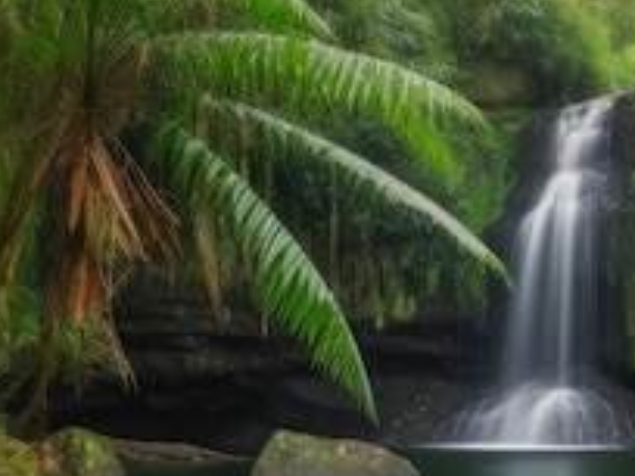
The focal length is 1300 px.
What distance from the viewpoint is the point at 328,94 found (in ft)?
23.9

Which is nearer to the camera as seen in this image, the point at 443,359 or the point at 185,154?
the point at 185,154

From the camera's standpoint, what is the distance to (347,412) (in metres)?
19.8

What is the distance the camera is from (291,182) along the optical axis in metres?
18.1

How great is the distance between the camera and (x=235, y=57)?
22.9 feet

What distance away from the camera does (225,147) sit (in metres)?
9.29

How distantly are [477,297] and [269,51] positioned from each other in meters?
12.7

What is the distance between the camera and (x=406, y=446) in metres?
19.1

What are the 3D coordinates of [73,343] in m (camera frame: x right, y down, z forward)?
(-1.46, 0.65, 8.19)

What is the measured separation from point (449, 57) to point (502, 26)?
1514 millimetres

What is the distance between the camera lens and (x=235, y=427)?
2064 centimetres

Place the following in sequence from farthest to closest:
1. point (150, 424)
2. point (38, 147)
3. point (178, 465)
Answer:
point (150, 424), point (178, 465), point (38, 147)

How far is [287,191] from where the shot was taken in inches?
716

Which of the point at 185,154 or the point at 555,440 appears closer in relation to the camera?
the point at 185,154

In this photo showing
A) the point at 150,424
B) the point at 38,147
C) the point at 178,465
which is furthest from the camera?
the point at 150,424

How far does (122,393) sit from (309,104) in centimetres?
1270

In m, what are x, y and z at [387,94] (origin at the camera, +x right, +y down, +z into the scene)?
(0.39, -0.79, 7.20)

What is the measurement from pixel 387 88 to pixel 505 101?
1490 centimetres

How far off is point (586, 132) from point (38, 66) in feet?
47.1

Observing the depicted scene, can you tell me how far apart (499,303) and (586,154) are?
2.77m

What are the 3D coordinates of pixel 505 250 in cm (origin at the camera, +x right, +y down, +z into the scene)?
(288, 19, 1966)

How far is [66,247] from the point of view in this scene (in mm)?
6578
